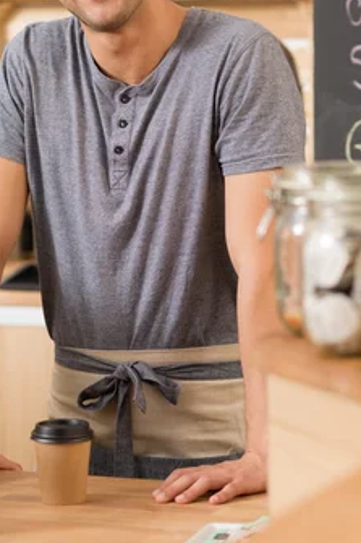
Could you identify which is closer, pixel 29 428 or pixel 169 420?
pixel 169 420

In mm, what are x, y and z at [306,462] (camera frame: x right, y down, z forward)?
(116, 176, 1306)

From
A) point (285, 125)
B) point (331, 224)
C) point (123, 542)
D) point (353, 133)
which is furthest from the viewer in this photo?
point (353, 133)

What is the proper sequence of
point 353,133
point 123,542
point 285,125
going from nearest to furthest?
point 123,542 < point 285,125 < point 353,133

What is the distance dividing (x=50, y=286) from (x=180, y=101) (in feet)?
1.32

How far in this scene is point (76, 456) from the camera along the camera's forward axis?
186 centimetres

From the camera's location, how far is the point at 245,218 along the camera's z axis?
2205 millimetres

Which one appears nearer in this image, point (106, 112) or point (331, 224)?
point (331, 224)

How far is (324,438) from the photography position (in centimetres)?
127

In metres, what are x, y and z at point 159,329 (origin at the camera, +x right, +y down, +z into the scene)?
(-0.04, 0.10, 2.35)

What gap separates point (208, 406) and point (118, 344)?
183 millimetres

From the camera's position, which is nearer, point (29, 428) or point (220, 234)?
point (220, 234)

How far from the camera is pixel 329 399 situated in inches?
49.5

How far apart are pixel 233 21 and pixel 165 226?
0.36 m

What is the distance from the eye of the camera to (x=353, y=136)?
304 centimetres

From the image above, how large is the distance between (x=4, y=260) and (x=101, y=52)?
0.39 m

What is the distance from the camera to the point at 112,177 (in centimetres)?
234

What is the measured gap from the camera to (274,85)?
2.24 m

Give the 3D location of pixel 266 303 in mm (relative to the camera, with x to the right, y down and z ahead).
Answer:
(128, 48, 2097)

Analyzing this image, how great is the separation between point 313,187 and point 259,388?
30.5 inches

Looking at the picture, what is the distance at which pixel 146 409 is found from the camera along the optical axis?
2.34m

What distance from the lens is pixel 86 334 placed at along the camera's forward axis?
239 centimetres

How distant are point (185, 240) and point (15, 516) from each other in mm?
642
